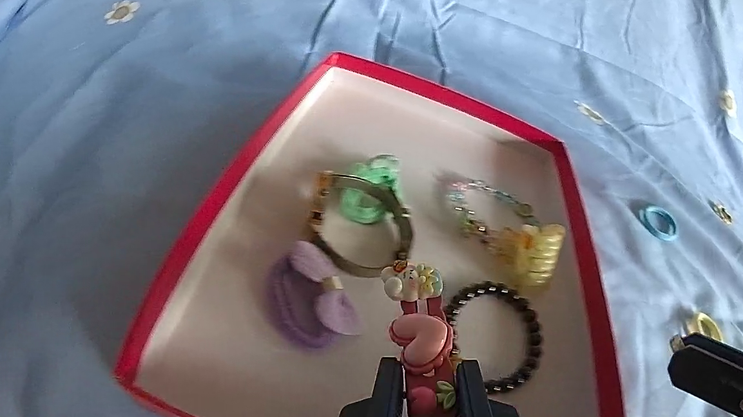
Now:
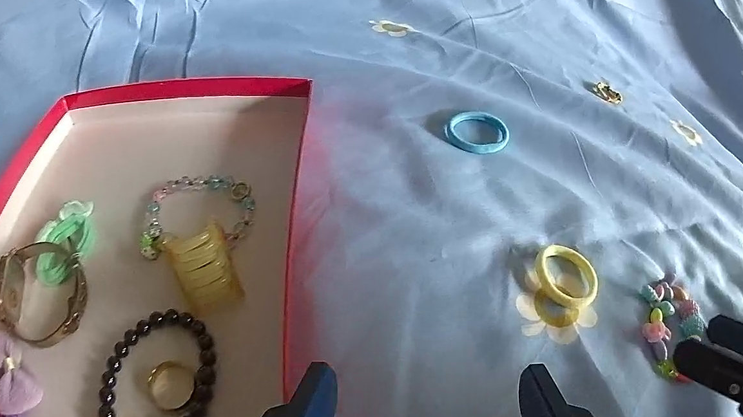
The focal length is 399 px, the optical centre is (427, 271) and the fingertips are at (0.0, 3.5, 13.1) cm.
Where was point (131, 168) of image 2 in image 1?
[406, 147]
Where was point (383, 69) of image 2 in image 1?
[601, 151]
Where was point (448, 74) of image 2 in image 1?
[636, 169]
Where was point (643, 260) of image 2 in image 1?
[742, 339]
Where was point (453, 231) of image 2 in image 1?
[653, 287]
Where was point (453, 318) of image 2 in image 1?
[658, 342]
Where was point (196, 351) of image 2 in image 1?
[520, 321]
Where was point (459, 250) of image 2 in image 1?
[656, 300]
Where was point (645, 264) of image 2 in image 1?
out of view
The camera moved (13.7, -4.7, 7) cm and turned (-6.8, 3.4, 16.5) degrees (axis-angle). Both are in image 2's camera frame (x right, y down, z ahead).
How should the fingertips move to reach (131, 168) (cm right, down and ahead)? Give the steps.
In image 1: (406, 147)
Lens distortion: too large to triangulate
Depth ≈ 19.3 cm
Right of the camera ≈ -18.6 cm
Down from the camera ≈ -6.4 cm
Offset = (right, down, depth) − fingertips = (-18.6, -6.4, 19.3) − (0.0, 3.5, 13.1) = (-18.6, -9.9, 6.2) cm
If I closed now, would that point be between the fingertips? no
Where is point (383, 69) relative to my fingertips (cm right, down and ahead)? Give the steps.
In image 1: (601, 151)
Lens distortion: too large to triangulate
Depth ≈ 26.9 cm
Right of the camera ≈ -3.3 cm
Down from the camera ≈ -15.1 cm
Offset = (right, down, depth) − fingertips = (-3.3, -15.1, 26.9) − (0.0, 3.5, 13.1) = (-3.3, -18.6, 13.8) cm
If I closed now, would that point be between the fingertips? no
